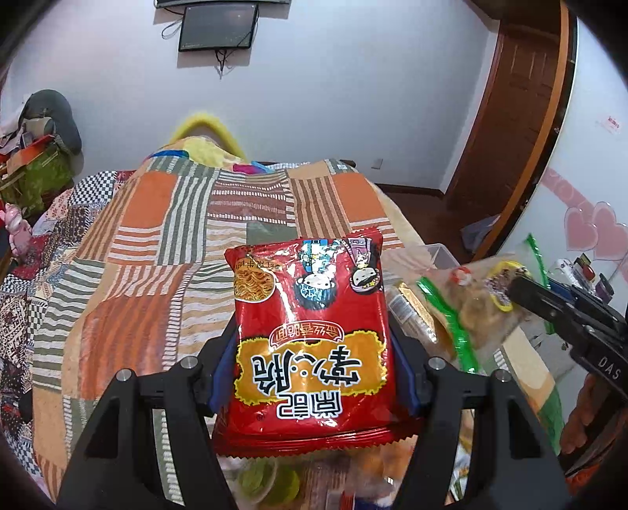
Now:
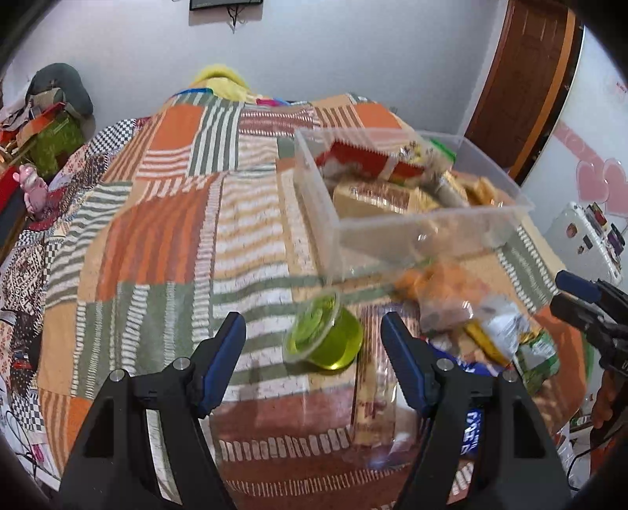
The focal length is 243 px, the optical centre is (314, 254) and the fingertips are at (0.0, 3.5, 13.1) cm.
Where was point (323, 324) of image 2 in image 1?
[263, 486]
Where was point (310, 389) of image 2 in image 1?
out of view
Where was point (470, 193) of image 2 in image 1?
[436, 325]
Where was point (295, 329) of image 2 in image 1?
[243, 477]
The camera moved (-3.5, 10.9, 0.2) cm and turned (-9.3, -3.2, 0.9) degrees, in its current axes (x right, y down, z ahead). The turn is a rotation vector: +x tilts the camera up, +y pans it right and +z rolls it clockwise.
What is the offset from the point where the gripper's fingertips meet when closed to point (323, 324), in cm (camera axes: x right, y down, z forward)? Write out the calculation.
Match in image 1: (263, 486)
Lens distortion: too large to triangulate
Depth by eye ≈ 13.9 cm
Right of the camera = (x - centre x) × depth / focal length = (323 - 314) × 13.9 / 243 = 0.5 cm
Down from the camera = (y - centre y) × depth / focal length = (324 - 254) × 13.9 / 243 = 4.0 cm
From the fingertips = (right, down, depth) - fingertips = (0.5, 4.0, 13.9) - (0.0, 3.5, 13.1) = (0.5, 0.5, 0.8) cm
If I closed now, would that point be between the fingertips? maybe
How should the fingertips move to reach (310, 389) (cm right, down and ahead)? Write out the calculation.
Match in image 1: out of view, so can't triangulate
Depth by eye ≈ 14.8 cm
Right of the camera ≈ -0.3 cm
Down from the camera ≈ 9.3 cm
From the fingertips = (right, down, depth) - fingertips = (-0.3, 9.3, 14.8) - (0.0, 3.5, 13.1) = (-0.3, 5.8, 1.7) cm
If I closed now, would that point be between the fingertips? no
